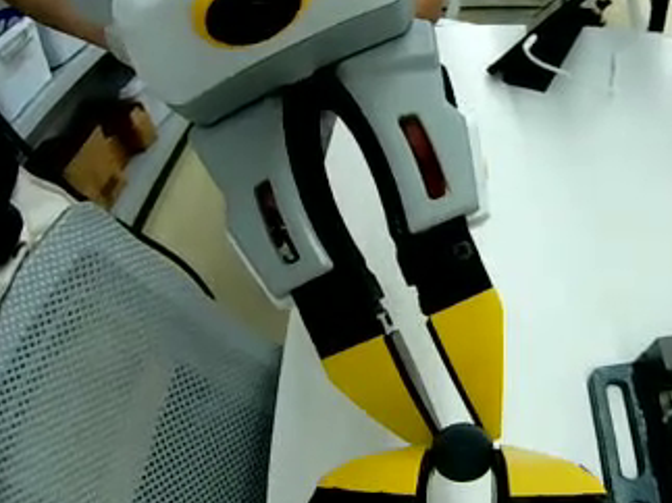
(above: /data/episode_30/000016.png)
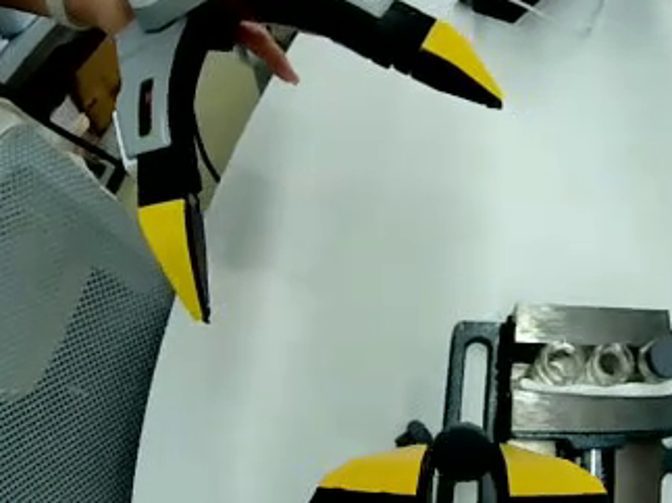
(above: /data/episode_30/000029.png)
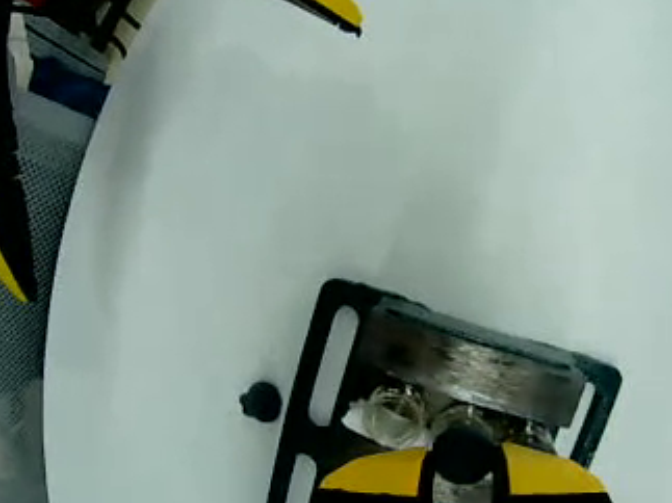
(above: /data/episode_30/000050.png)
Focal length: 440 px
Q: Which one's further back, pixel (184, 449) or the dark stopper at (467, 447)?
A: pixel (184, 449)
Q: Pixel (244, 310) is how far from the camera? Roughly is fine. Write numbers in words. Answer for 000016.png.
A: one hundred twenty-four centimetres
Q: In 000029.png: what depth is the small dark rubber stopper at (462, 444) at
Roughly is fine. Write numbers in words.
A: eleven centimetres
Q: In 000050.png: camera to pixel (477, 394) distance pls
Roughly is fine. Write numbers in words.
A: fourteen centimetres
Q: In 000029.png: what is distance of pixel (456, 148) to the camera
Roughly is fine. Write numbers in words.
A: thirty centimetres
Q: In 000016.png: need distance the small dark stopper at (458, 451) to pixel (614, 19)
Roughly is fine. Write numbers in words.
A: two hundred seventy-five centimetres
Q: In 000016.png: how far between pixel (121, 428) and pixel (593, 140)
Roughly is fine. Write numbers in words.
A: forty-two centimetres
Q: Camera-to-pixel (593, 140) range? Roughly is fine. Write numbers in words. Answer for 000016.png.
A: thirty-four centimetres
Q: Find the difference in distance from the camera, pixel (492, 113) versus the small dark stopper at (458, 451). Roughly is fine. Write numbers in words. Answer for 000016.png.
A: twenty-eight centimetres
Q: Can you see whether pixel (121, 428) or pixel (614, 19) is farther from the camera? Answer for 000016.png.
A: pixel (614, 19)
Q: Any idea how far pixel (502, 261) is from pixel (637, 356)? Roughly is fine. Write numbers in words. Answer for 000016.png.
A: eleven centimetres
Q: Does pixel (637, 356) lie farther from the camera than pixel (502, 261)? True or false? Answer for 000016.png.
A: false
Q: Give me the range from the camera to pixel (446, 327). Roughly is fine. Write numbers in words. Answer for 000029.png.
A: twenty-four centimetres
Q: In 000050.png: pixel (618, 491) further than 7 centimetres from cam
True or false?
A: true
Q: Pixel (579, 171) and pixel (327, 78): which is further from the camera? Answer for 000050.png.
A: pixel (327, 78)
